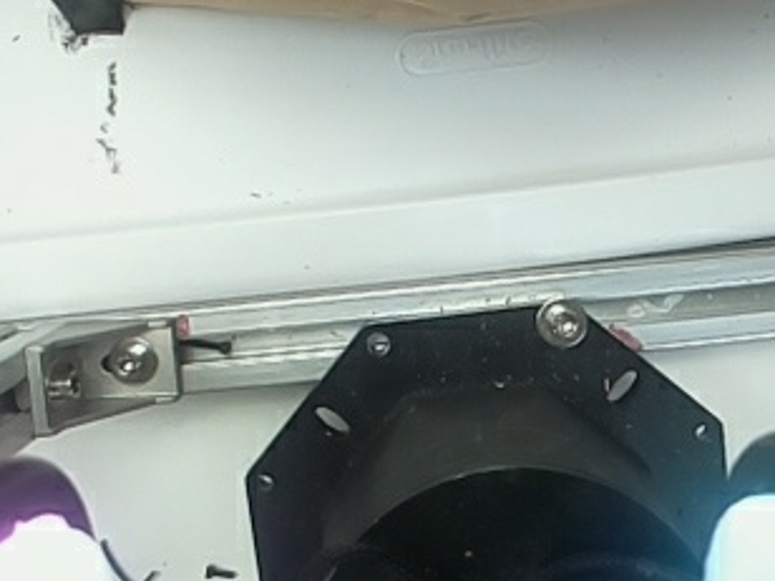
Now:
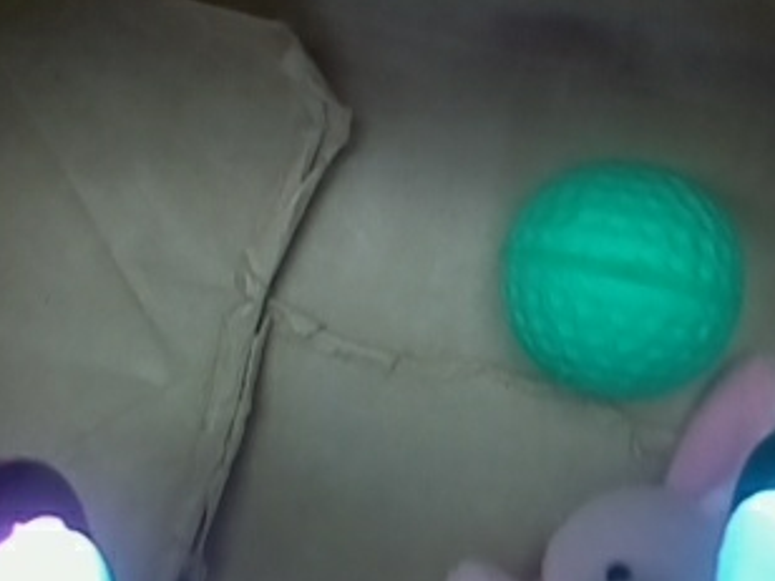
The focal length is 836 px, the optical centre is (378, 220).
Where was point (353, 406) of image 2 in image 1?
out of view
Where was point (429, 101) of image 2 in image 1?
out of view
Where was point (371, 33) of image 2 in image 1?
out of view
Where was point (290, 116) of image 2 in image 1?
out of view
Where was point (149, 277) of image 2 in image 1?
out of view
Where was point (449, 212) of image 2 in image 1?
out of view
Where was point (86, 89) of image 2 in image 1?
out of view
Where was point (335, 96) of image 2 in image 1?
out of view
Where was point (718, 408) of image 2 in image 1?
out of view
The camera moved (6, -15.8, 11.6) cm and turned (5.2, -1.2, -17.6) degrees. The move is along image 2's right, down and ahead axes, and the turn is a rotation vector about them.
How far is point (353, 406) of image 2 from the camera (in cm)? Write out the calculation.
Same point in image 1: out of view, so can't triangulate
Depth ~ 15.4 cm
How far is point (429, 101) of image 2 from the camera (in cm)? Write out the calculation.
Same point in image 1: out of view, so can't triangulate
Depth ~ 15.4 cm
